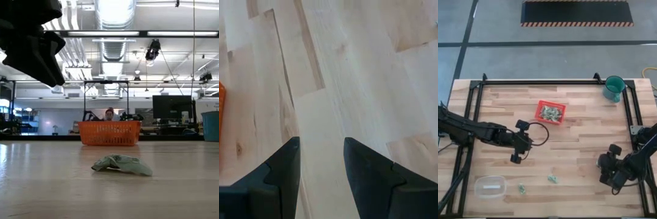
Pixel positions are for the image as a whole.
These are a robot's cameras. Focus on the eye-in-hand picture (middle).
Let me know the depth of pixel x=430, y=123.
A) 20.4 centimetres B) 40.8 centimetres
A
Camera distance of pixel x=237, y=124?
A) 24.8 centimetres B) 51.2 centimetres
A
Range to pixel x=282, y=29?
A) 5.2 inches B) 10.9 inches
B
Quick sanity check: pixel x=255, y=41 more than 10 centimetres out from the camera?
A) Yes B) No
A
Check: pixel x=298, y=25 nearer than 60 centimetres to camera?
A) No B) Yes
B
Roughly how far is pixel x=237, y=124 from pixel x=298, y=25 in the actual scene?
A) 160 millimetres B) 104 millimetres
A
